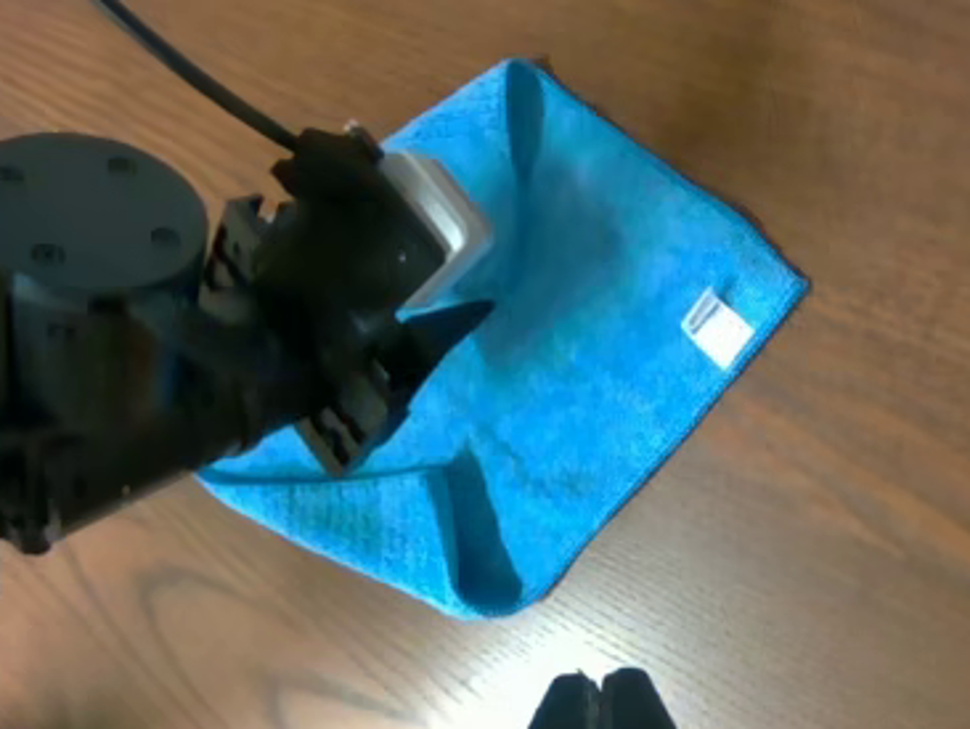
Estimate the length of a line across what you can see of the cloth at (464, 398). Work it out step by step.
True span ≈ 24.8 cm
Edge pixels: (345, 563), (644, 151)
Span in pixels = √((644 - 345)² + (563 - 151)²) = 509 px
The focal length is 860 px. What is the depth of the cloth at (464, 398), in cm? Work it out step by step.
Depth = focal length · true span / span in pixels = 860 · 24.8 / 509 = 41.9 cm
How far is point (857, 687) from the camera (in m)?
0.348
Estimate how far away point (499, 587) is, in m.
0.408
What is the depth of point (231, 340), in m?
0.293
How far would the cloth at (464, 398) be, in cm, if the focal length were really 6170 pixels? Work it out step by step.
Depth = focal length · true span / span in pixels = 6170 · 24.8 / 509 = 300.6 cm
